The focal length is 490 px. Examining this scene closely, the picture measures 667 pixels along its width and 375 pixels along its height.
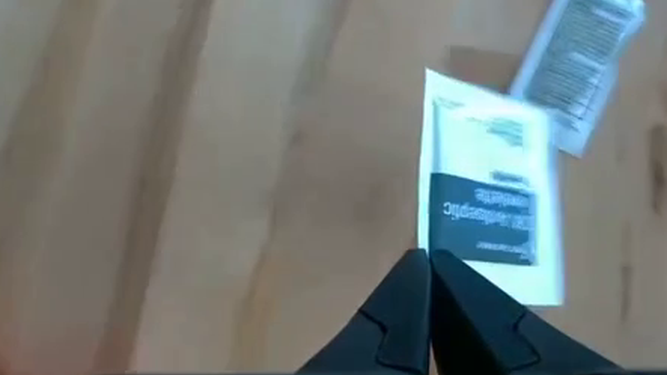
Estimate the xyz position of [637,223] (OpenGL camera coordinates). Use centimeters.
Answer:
(10.2, -1.2, -15.3)

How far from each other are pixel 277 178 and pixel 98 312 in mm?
76

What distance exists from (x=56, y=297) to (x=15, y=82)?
0.261 ft

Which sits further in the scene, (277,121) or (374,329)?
(277,121)

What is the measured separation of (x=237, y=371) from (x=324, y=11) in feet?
0.420

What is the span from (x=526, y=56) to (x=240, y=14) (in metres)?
0.103

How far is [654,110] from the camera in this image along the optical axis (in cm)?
15.6

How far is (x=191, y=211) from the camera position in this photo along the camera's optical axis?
0.574ft

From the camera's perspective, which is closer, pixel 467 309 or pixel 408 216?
pixel 467 309

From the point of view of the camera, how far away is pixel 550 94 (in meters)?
0.160

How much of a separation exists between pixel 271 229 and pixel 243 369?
0.047m

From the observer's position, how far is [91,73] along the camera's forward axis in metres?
0.186

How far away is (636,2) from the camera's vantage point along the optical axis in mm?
160

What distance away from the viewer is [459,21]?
169mm

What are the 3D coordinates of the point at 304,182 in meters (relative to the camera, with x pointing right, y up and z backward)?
(-0.009, 0.002, -0.171)

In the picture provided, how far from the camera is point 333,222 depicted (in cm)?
16.8

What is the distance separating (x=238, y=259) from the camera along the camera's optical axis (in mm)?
171

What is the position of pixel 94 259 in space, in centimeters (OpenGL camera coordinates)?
(-8.2, -2.5, -17.8)

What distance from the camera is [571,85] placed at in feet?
0.524

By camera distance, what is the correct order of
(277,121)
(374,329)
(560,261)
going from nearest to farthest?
1. (374,329)
2. (560,261)
3. (277,121)

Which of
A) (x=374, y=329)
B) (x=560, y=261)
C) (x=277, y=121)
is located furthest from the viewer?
(x=277, y=121)

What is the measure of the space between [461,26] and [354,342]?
0.445 ft
